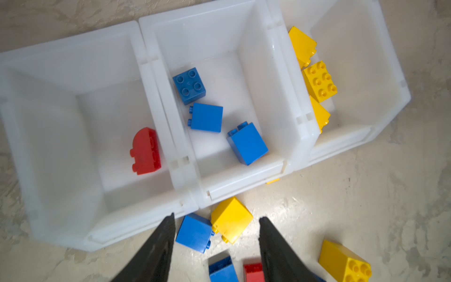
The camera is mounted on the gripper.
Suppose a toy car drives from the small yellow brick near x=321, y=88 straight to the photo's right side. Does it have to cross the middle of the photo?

No

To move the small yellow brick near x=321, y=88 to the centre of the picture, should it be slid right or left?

Left

